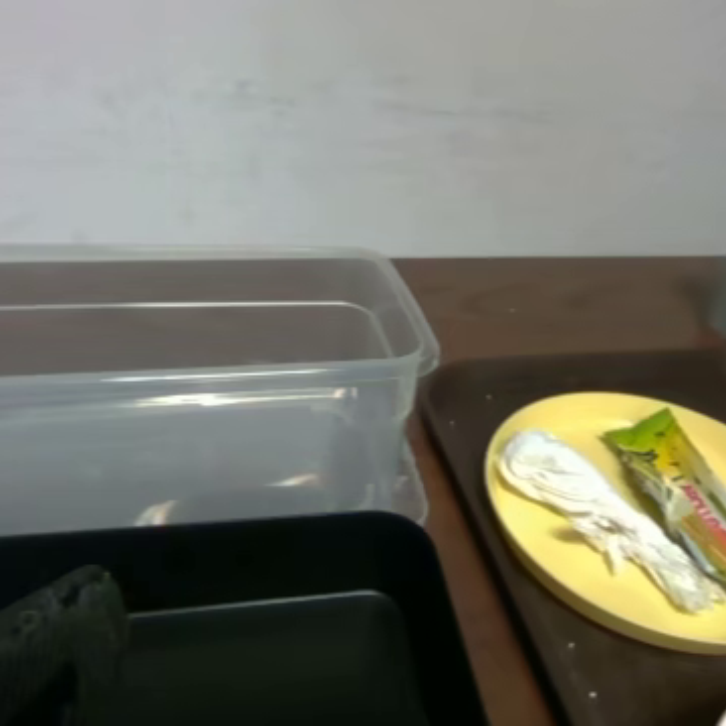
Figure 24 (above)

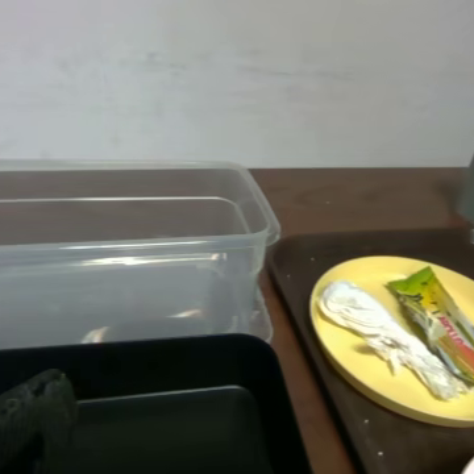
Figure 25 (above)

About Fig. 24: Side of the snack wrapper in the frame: right.
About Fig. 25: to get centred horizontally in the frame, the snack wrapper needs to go left.
